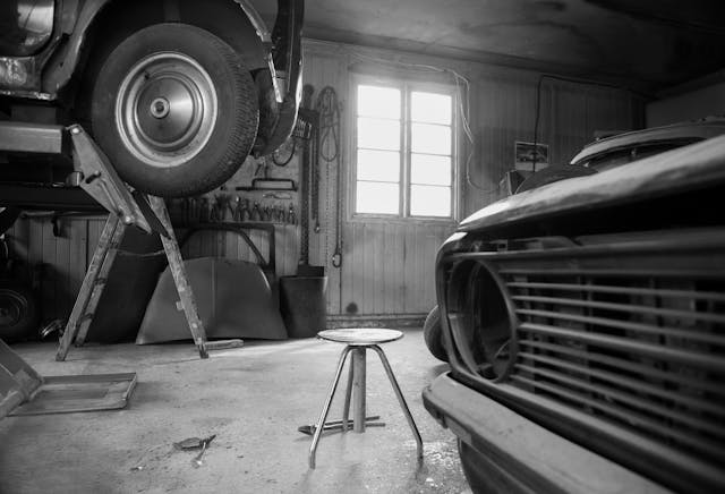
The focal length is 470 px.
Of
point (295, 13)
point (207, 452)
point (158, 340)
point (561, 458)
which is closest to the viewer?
point (561, 458)

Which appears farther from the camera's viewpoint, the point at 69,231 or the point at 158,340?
the point at 69,231

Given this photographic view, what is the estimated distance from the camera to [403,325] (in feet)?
18.3

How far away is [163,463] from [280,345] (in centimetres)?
250

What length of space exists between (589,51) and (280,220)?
4263 mm

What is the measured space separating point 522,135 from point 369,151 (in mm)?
2162

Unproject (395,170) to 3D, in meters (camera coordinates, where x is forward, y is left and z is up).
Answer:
(5.69, -0.41, 0.93)

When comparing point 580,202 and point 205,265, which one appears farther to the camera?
point 205,265

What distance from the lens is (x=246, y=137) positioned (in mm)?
1970

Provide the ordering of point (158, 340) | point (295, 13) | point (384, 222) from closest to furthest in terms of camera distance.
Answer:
point (295, 13) < point (158, 340) < point (384, 222)

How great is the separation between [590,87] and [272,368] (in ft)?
19.6

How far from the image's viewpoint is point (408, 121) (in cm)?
572

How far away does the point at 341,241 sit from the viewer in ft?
17.6

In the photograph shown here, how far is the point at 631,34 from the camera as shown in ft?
17.4

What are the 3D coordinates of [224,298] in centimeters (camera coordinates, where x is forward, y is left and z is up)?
(418, 123, -46)

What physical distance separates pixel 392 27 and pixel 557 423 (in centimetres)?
509

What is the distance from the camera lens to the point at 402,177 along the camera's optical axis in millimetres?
5695

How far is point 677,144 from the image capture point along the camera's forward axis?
1.81 meters

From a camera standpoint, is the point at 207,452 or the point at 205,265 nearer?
the point at 207,452

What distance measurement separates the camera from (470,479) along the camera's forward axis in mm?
1053

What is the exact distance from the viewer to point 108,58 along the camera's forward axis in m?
2.01

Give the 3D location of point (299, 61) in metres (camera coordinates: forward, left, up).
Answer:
(2.42, 0.32, 0.96)

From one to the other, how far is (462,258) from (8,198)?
6.93ft
